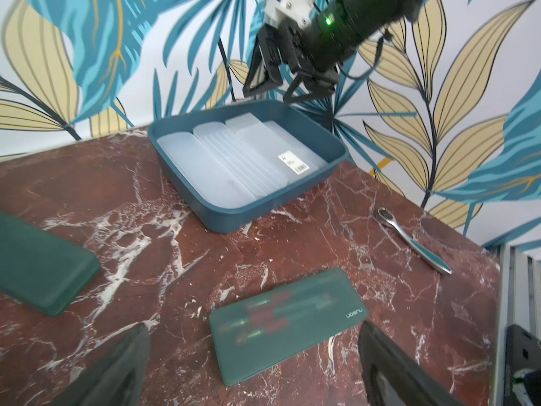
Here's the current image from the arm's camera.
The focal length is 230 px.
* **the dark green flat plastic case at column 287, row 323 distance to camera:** 27.3 centimeters.
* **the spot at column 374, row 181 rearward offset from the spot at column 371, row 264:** 17.4 centimeters.
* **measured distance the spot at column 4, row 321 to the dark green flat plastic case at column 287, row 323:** 30.6 centimeters.
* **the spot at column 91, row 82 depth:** 41.2 centimeters.
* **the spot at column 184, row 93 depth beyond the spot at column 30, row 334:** 36.0 centimeters.
